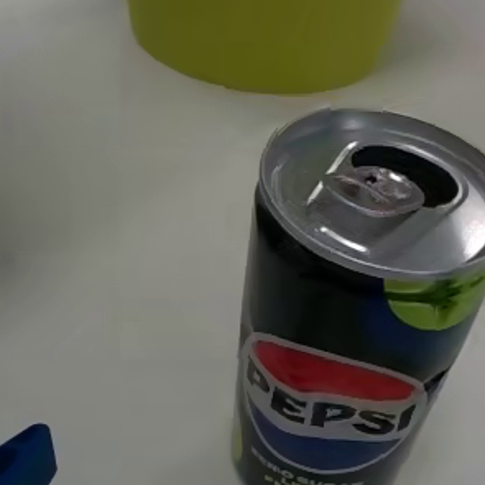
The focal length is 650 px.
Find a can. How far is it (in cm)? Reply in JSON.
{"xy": [365, 265], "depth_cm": 11.3}
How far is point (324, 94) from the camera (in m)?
0.354
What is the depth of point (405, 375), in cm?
13.2
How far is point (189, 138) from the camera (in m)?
0.308
